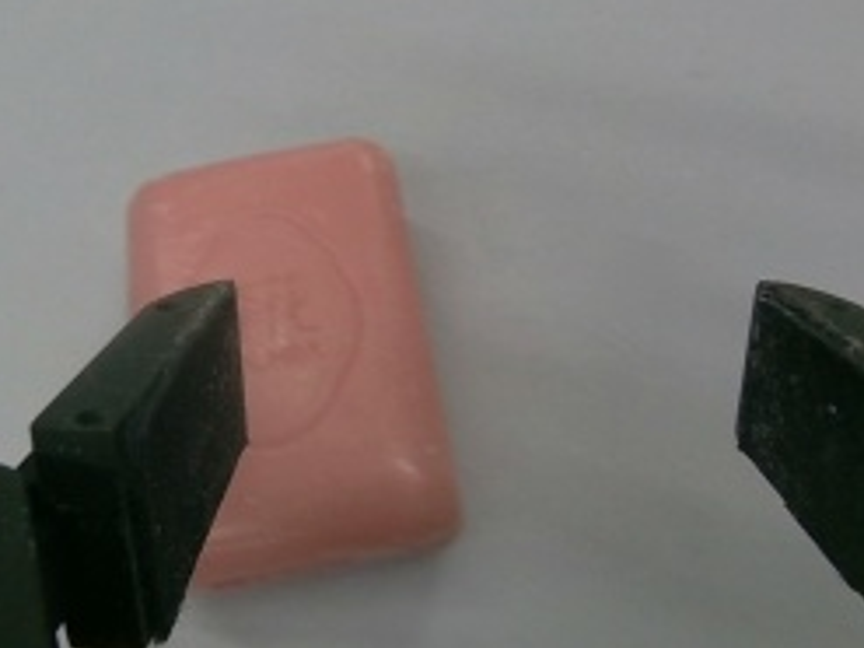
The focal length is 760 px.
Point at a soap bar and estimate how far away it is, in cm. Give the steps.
Position in the image: (281, 222)
Edge pixels: (247, 157), (328, 566)
Size in the image = √((328 − 247)² + (566 − 157)²) = 417 px
Actual size ≈ 7.5 cm
Distance from the camera = focal length × actual size / size in the image = 760 × 7.5 / 417 = 13.7 cm
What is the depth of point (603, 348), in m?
0.149
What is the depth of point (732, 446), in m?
0.139
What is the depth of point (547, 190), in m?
0.165
